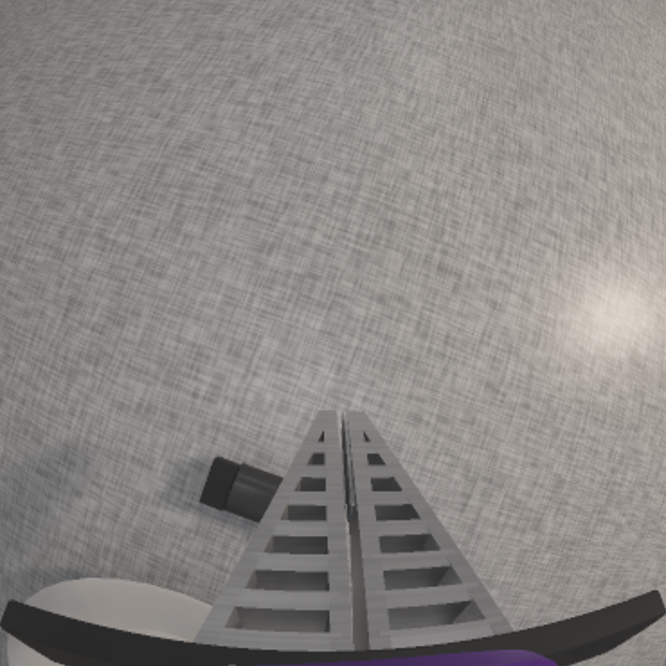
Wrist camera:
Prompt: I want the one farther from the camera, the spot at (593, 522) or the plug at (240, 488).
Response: spot at (593, 522)

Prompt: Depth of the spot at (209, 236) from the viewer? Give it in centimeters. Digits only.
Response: 17.7

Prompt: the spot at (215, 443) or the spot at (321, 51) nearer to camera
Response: spot at (215, 443)

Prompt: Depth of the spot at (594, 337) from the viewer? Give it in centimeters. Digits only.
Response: 18.7

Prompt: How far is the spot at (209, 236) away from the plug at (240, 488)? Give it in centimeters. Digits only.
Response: 10.8

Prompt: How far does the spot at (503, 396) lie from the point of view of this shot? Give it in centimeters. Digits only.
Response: 17.9

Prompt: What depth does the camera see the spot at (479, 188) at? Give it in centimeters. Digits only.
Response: 19.1

